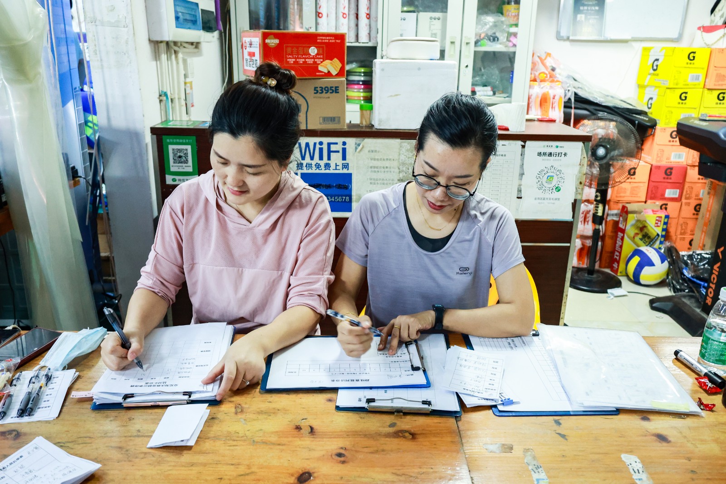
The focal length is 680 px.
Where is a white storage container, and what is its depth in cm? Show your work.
Location: (409, 90)
Endpoints: (373, 111), (456, 62)
Span in pixels = sqrt((456 - 373)^2 + (111 - 62)^2) = 96 px
Physical span: about 28.4 cm
Depth = focal length * physical span / span in pixels = 680 * 28.4 / 96 = 201.2 cm
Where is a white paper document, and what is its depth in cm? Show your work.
Location: (341, 367)
Endpoints: (267, 367), (424, 370)
Span in pixels = sqrt((424 - 267)^2 + (370 - 367)^2) = 157 px
Physical span: about 30.0 cm
Depth = focal length * physical span / span in pixels = 680 * 30.0 / 157 = 129.9 cm
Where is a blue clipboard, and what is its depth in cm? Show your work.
Location: (324, 388)
Endpoints: (263, 375), (430, 379)
Span in pixels = sqrt((430 - 263)^2 + (379 - 375)^2) = 167 px
Physical span: about 31.0 cm
Depth = focal length * physical span / span in pixels = 680 * 31.0 / 167 = 126.2 cm
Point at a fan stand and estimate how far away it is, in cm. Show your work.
Location: (590, 273)
Endpoints: (591, 291), (597, 147)
Span in pixels = sqrt((597 - 591)^2 + (291 - 147)^2) = 144 px
Physical span: about 68.0 cm
Depth = focal length * physical span / span in pixels = 680 * 68.0 / 144 = 321.1 cm
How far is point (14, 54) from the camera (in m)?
1.601
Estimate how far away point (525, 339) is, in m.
1.425
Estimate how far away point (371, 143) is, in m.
2.093
